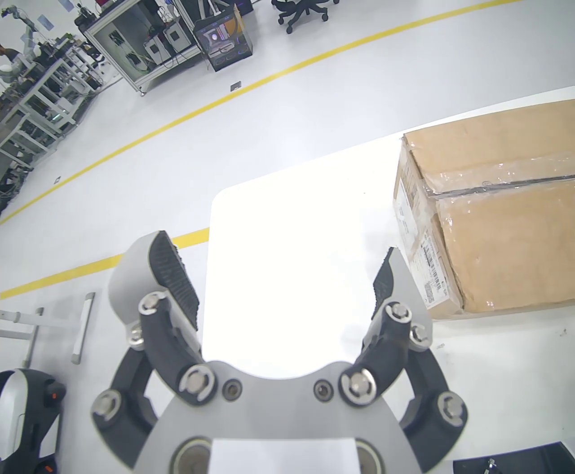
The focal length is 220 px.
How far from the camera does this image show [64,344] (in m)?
1.389

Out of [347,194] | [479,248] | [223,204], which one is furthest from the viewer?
[223,204]

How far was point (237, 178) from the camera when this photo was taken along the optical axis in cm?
149.7

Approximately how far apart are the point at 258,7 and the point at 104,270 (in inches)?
151.57

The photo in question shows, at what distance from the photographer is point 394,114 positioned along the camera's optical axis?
1.290 metres

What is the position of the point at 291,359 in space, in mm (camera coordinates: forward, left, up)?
(380, -21, -215)

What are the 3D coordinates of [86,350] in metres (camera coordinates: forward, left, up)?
(1.308, 1.264, -0.726)

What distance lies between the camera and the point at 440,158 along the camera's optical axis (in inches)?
10.24

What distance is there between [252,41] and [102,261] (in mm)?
2773

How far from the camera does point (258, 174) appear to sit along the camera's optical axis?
4.767ft

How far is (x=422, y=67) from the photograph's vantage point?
1.372m

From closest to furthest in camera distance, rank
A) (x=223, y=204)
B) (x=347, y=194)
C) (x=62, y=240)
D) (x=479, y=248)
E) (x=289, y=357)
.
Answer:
(x=479, y=248), (x=289, y=357), (x=347, y=194), (x=223, y=204), (x=62, y=240)

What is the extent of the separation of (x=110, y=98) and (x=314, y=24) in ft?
10.569

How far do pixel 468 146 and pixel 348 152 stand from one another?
0.964 ft

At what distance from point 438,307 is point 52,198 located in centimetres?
374.3

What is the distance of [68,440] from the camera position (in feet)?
3.525

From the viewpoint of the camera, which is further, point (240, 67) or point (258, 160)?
point (240, 67)

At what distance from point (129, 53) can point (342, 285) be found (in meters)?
3.628

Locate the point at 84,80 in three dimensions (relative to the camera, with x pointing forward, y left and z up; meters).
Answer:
(3.406, 3.415, 2.769)

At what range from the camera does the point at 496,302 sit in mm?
190

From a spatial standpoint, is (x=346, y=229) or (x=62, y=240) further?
(x=62, y=240)

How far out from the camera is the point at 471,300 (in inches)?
7.77

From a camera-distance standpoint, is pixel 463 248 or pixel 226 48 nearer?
pixel 463 248
